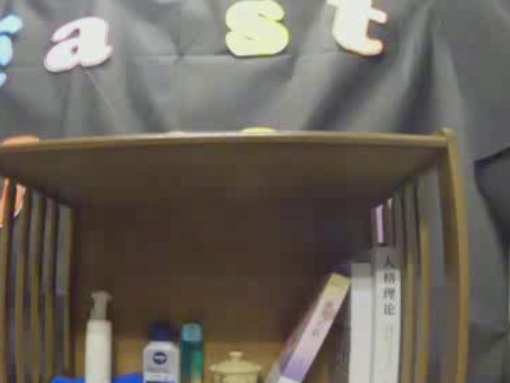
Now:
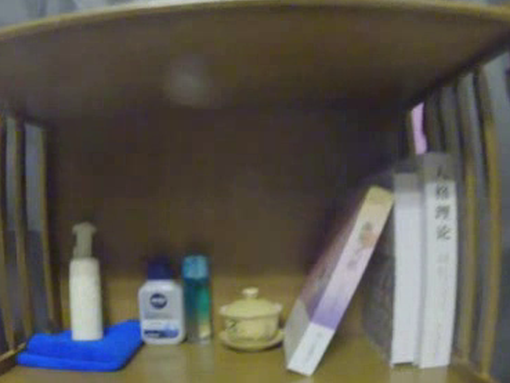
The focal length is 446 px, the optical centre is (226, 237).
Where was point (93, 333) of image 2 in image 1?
[103, 381]
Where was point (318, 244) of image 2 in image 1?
[293, 317]
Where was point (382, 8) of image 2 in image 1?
[340, 143]
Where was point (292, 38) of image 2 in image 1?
[273, 162]
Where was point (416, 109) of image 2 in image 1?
[379, 208]
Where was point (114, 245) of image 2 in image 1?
[124, 310]
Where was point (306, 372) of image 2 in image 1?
out of view
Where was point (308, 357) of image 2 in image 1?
out of view
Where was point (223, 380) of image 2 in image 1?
out of view
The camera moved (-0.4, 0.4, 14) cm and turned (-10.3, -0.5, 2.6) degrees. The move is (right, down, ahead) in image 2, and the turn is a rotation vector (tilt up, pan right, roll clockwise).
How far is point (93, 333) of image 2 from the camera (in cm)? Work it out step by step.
In image 1: (103, 381)
Lens distortion: too large to triangulate
Depth: about 58.3 cm
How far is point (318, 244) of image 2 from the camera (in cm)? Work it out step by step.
In image 1: (293, 317)
Lens distortion: too large to triangulate
Depth: about 61.7 cm
